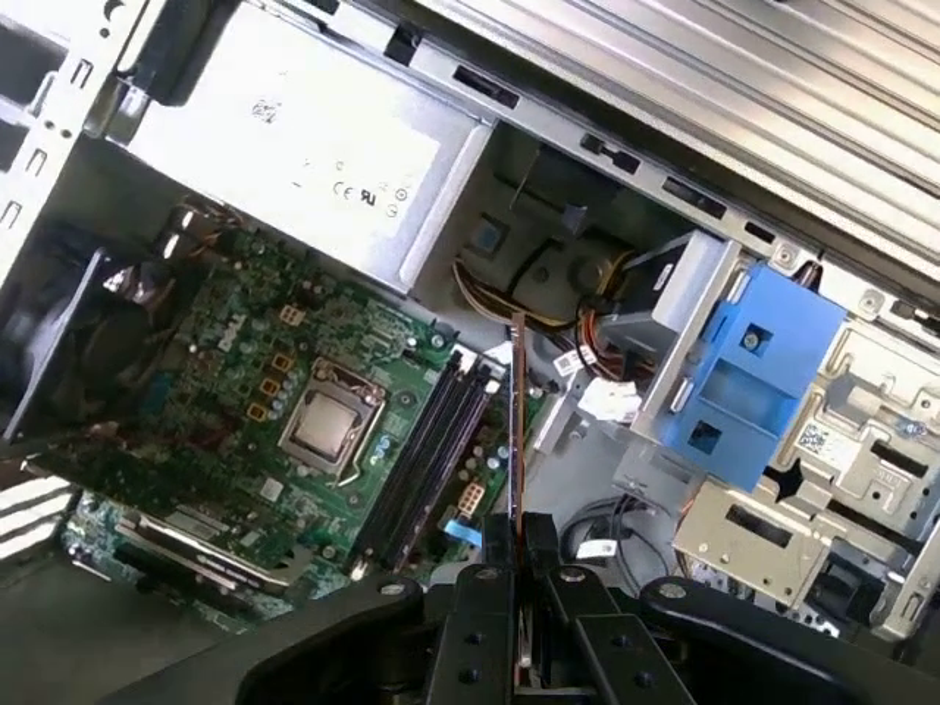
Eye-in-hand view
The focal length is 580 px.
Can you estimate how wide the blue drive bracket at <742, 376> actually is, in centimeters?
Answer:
4.6 cm.
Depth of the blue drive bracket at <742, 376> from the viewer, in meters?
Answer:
0.233 m.
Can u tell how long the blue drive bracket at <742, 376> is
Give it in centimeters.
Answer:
8.2 cm.
